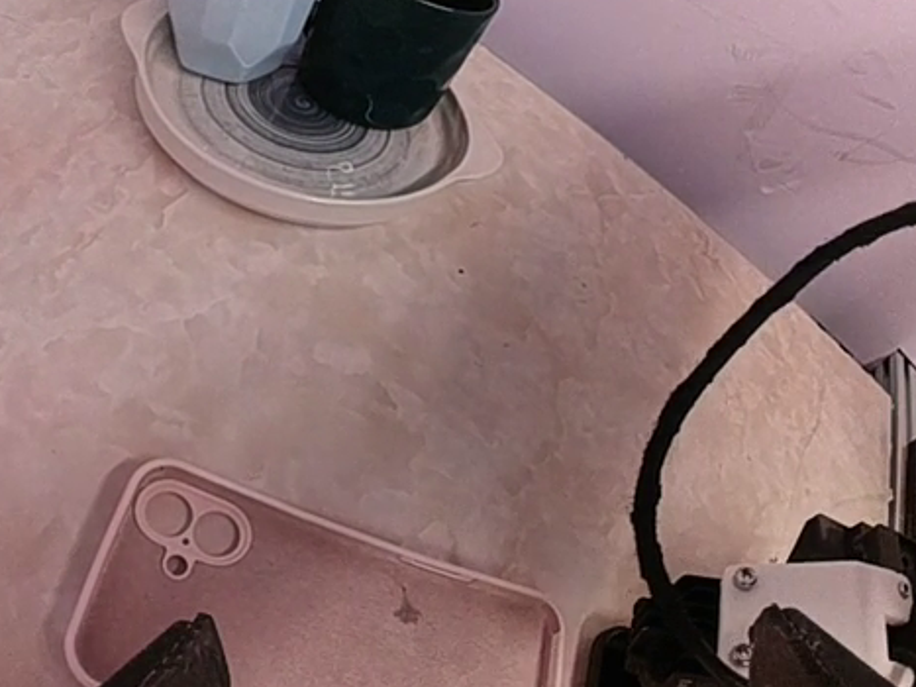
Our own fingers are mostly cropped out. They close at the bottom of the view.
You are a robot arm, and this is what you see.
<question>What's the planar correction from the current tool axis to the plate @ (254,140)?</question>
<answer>left: 4.3 in / up: 1.0 in</answer>
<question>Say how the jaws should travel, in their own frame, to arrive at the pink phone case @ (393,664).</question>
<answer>left: 1.2 in / down: 4.5 in / forward: 3.1 in</answer>
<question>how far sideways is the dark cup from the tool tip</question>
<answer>left: 1.4 in</answer>
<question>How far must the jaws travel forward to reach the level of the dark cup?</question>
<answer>10.8 in</answer>
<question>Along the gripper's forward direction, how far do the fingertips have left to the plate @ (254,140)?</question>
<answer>10.4 in</answer>
